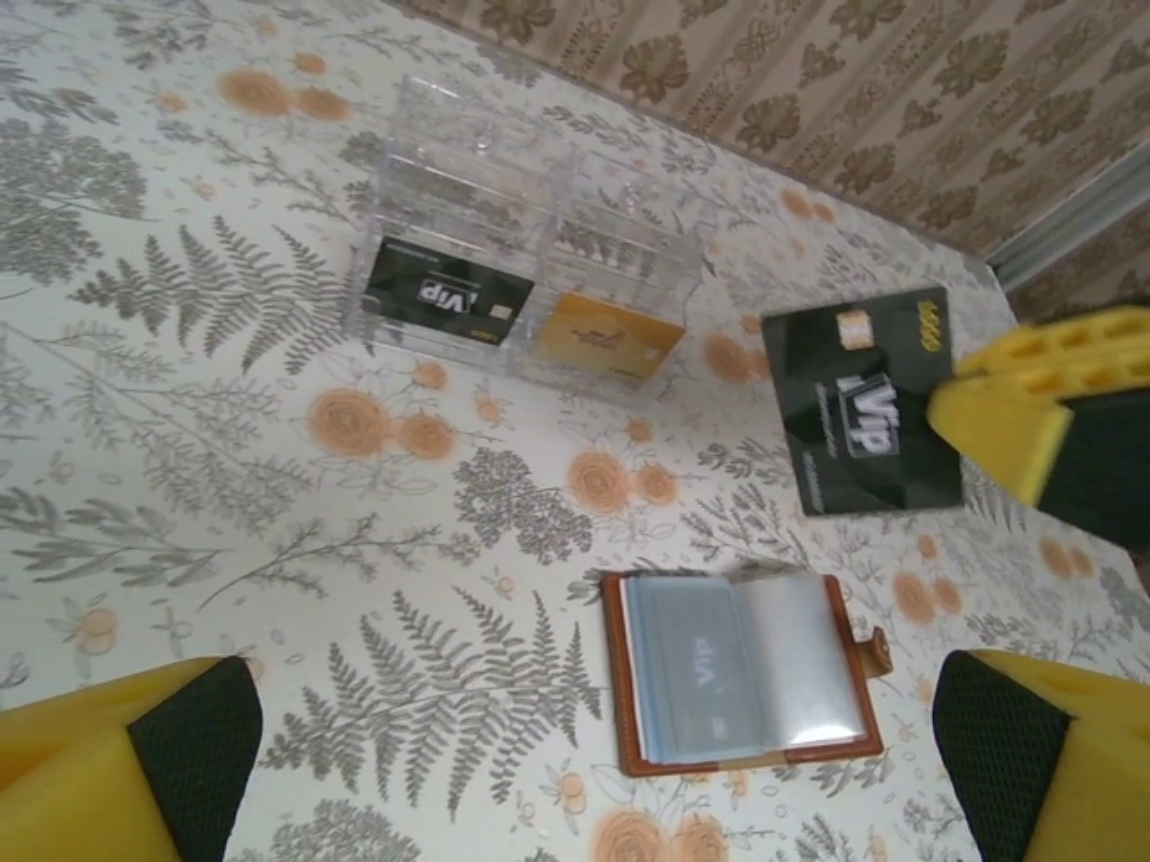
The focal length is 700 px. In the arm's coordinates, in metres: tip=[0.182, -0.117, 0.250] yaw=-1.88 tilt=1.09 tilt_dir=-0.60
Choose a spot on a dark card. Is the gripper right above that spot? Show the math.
Dark card: at (856, 367)
Spot straight below the gripper: (298, 811)
Gap right in the picture ≈ 0.111 m
Gap up in the picture ≈ 0.113 m
Picture right, in the arm's axes = (cos(yaw), sin(yaw)) = (cos(-1.88), sin(-1.88)) = (-0.304, -0.953)
Picture up, in the arm's axes = (-sin(yaw), cos(yaw)) = (0.953, -0.304)
Move = gap right × picture right + gap up × picture up = 0.111 × (-0.304, -0.953) + 0.113 × (0.953, -0.304) = (0.074, -0.140) m
Target = tip + move = (0.182, -0.117) + (0.074, -0.140) = (0.256, -0.257) m
Distance to move = √(0.074² + (-0.140)²) = 0.158 m
Lined up (within 0.02 m)? 0.158 ≥ 0.02, so no
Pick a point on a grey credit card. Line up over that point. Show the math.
Grey credit card: at (712, 699)
Spot straight below the gripper: (298, 811)
Gap right in the picture ≈ 0.195 m
Gap up in the picture ≈ 0.057 m
Picture right, in the arm's axes = (cos(yaw), sin(yaw)) = (cos(-1.88), sin(-1.88)) = (-0.304, -0.953)
Picture up, in the arm's axes = (-sin(yaw), cos(yaw)) = (0.953, -0.304)
Move = gap right × picture right + gap up × picture up = 0.195 × (-0.304, -0.953) + 0.057 × (0.953, -0.304) = (-0.005, -0.203) m
Target = tip + move = (0.182, -0.117) + (-0.005, -0.203) = (0.177, -0.320) m
Distance to move = √((-0.005)² + (-0.203)²) = 0.203 m
Lined up already (within 0.02 m)? 0.203 ≥ 0.02, so no
